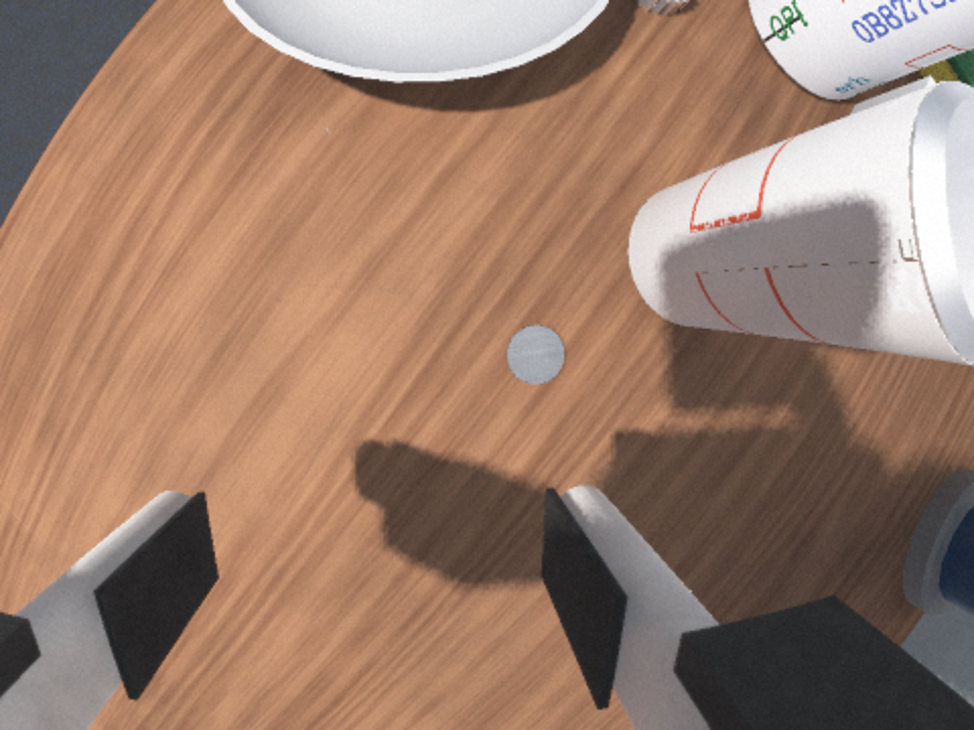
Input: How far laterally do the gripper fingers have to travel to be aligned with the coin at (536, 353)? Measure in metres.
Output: Right: 0.050 metres.
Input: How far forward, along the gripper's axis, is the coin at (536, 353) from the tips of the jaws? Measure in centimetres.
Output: 9.1 centimetres.
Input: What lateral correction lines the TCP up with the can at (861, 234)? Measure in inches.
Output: Right: 3.3 inches.
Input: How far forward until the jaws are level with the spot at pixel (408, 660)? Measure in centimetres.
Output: 9.1 centimetres.
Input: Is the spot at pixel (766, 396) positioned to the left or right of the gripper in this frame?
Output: Right.
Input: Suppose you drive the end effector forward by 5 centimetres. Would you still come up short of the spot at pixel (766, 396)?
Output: Yes.
